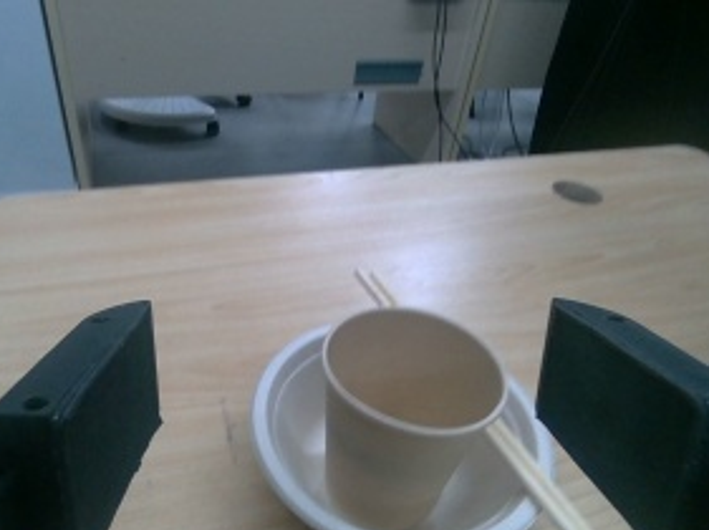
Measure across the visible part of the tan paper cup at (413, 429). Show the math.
Real span: about 9.3 cm
Edge pixels: (413, 311), (413, 523)
Apparent span = 523 - 311 = 212 px
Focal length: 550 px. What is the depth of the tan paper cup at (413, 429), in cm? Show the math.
Depth = focal length * real span / apparent span = 550 * 9.3 / 212 = 24.1 cm
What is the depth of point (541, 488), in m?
0.226
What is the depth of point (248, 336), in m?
0.354
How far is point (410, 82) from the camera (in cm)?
162.5
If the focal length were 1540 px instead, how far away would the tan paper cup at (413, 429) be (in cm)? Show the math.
Depth = focal length * real span / apparent span = 1540 * 9.3 / 212 = 67.6 cm
